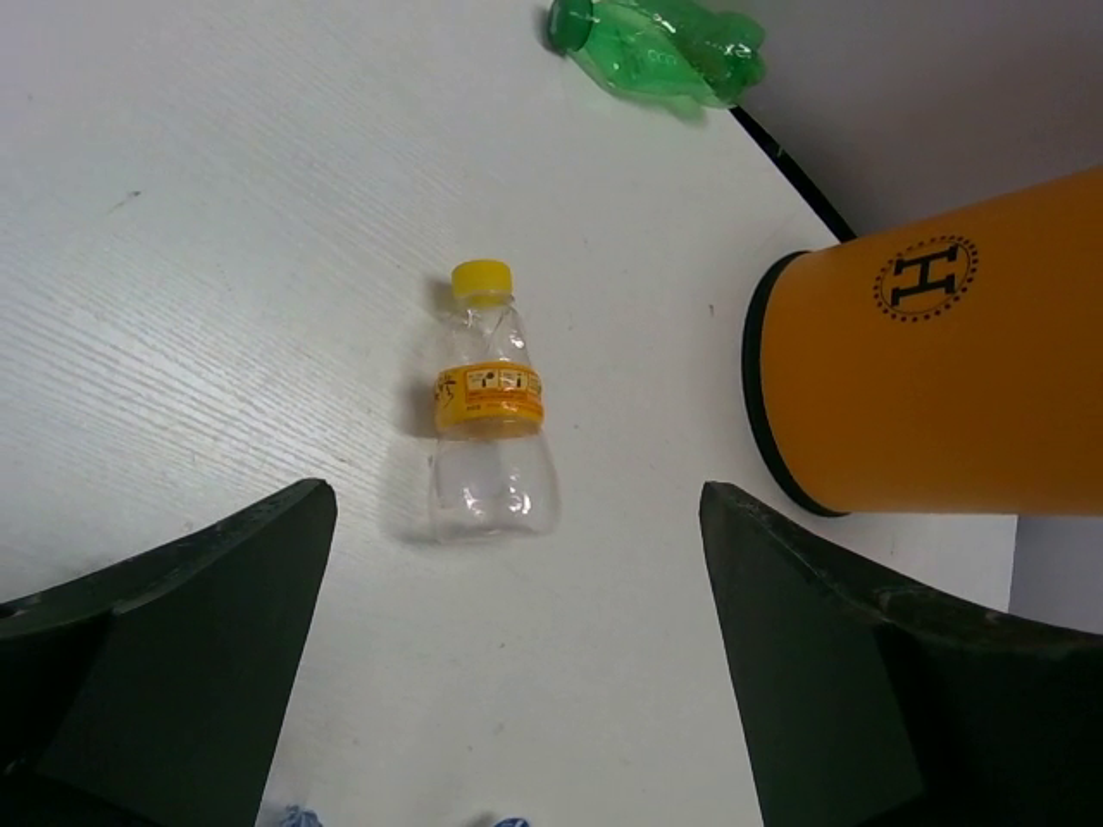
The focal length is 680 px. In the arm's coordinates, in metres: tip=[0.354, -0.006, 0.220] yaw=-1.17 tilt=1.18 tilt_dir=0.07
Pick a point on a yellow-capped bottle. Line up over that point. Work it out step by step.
Yellow-capped bottle: pixel (495, 486)
Spot straight below the gripper: (253, 519)
Error right in the image ~ 0.101 m
Error up in the image ~ 0.017 m
Image right, in the arm's axes = (cos(yaw), sin(yaw)) = (cos(-1.17), sin(-1.17)) = (0.390, -0.921)
Image up, in the arm's axes = (-sin(yaw), cos(yaw)) = (0.921, 0.390)
Move = error right * image right + error up * image up = 0.101 * (0.390, -0.921) + 0.017 * (0.921, 0.390) = (0.055, -0.086) m
Goal = tip + move = (0.354, -0.006) + (0.055, -0.086) = (0.409, -0.092) m
Distance to move = sqrt(0.055**2 + (-0.086)**2) = 0.102 m
Lined up to begin with (within 0.02 m)? 0.102 >= 0.02, so no
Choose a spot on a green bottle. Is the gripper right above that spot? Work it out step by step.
Green bottle: pixel (641, 47)
Spot straight below the gripper: (253, 519)
Error right in the image ~ 0.212 m
Error up in the image ~ 0.318 m
Image right, in the arm's axes = (cos(yaw), sin(yaw)) = (cos(-1.17), sin(-1.17)) = (0.390, -0.921)
Image up, in the arm's axes = (-sin(yaw), cos(yaw)) = (0.921, 0.390)
Move = error right * image right + error up * image up = 0.212 * (0.390, -0.921) + 0.318 * (0.921, 0.390) = (0.376, -0.071) m
Goal = tip + move = (0.354, -0.006) + (0.376, -0.071) = (0.730, -0.077) m
Distance to move = sqrt(0.376**2 + (-0.071)**2) = 0.383 m
Lined up (within 0.02 m)? 0.383 >= 0.02, so no
